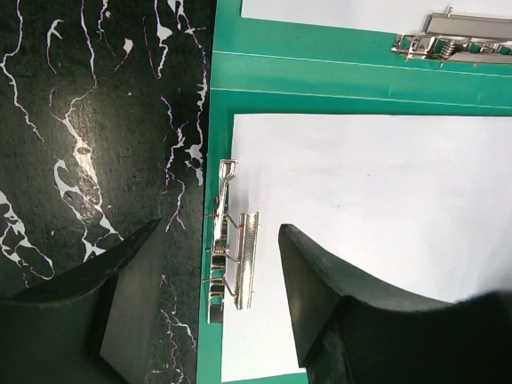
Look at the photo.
Measured at the fingertips, my distance to the side clip seen at (236, 268) is nine centimetres.
